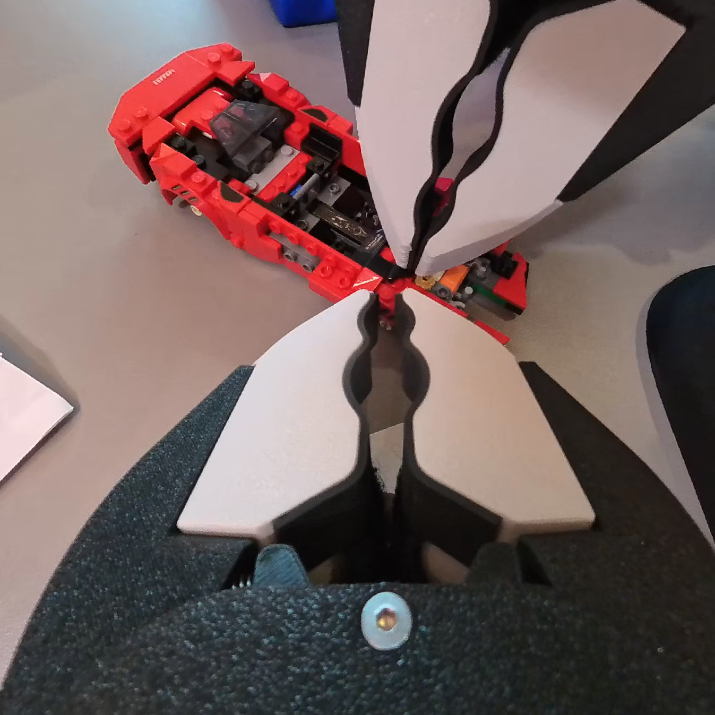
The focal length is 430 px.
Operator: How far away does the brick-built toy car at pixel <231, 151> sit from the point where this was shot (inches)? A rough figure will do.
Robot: Its depth is about 6 inches.
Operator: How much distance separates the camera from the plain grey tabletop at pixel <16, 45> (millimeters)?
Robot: That's 206 millimeters.
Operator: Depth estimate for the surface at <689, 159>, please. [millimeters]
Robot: About 217 millimeters from the camera.
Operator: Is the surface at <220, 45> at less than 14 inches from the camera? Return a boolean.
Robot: True
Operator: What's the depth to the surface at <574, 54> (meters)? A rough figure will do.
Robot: 0.08 meters from the camera.
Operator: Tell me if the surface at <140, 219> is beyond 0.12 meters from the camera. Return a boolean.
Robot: True
